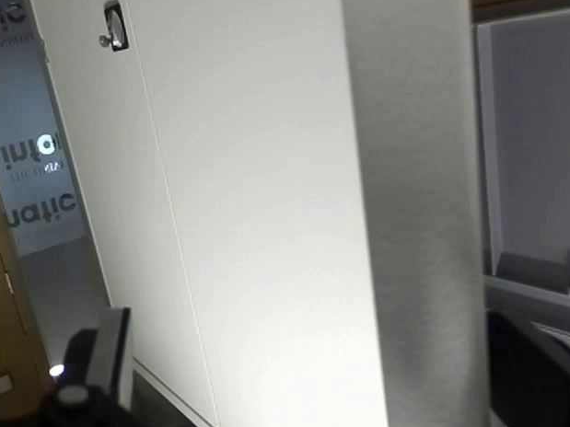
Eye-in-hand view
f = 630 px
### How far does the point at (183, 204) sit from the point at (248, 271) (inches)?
I'd say 8.8 inches.

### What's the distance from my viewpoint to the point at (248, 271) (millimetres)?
1099 millimetres.

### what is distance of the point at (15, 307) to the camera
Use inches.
That's 96.4 inches.

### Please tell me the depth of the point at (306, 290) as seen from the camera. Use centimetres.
97.1 centimetres, roughly.

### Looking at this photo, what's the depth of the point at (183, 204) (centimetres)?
Around 123.2 centimetres.

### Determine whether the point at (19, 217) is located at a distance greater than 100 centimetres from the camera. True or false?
True

